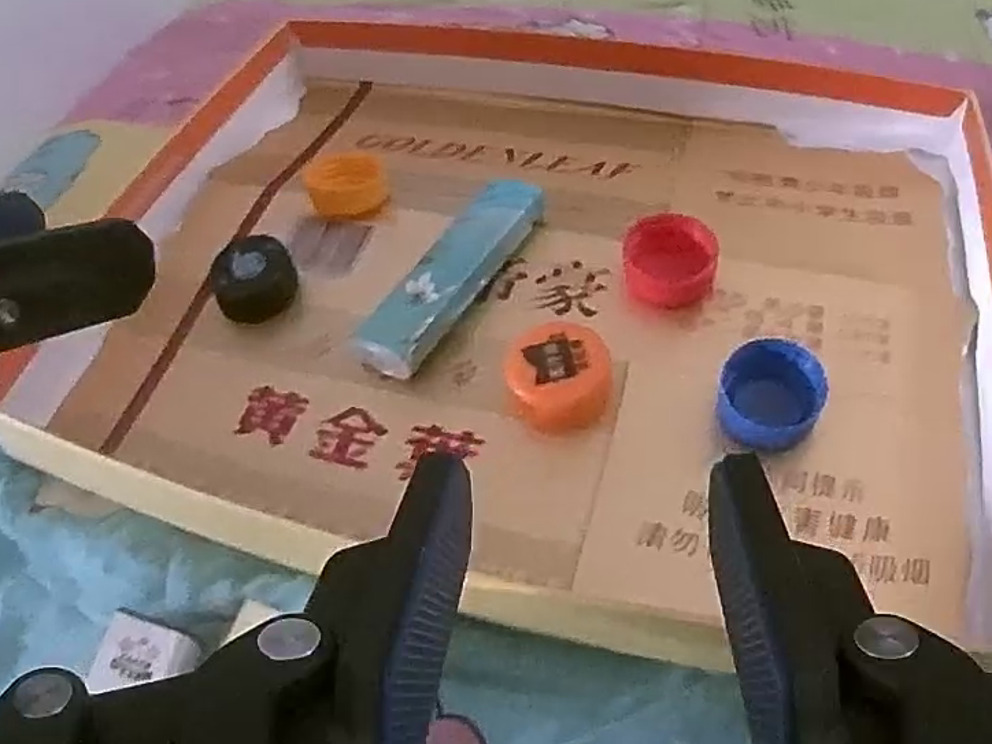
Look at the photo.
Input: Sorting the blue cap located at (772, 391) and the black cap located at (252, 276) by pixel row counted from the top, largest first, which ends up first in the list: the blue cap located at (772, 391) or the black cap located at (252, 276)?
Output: the blue cap
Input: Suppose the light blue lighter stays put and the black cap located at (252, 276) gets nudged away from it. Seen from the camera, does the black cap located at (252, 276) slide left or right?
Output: left
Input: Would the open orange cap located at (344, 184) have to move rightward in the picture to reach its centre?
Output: yes
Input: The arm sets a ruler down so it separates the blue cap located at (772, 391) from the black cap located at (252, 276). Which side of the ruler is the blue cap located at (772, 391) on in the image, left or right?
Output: right
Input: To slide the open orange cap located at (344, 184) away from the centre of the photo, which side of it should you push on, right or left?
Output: right
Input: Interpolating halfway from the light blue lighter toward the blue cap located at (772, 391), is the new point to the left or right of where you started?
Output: right
